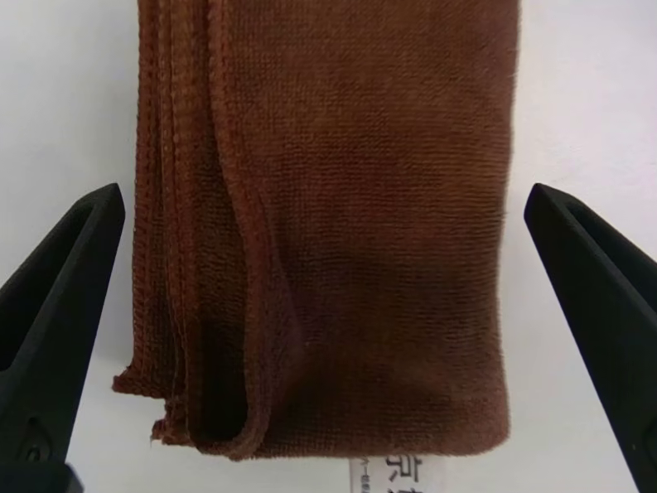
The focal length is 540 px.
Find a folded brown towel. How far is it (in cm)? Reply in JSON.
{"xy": [334, 193], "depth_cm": 12.6}
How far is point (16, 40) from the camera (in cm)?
16.5
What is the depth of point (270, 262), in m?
0.126
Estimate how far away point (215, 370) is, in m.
0.131
